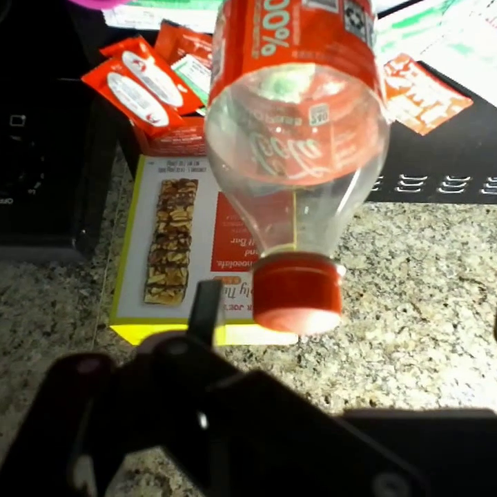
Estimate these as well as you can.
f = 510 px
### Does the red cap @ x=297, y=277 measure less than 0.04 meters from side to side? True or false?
true

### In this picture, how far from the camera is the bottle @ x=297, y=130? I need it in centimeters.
~16.9 centimeters

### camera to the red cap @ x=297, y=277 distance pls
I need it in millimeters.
~155 millimeters

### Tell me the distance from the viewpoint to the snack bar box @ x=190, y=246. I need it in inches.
~15.6 inches

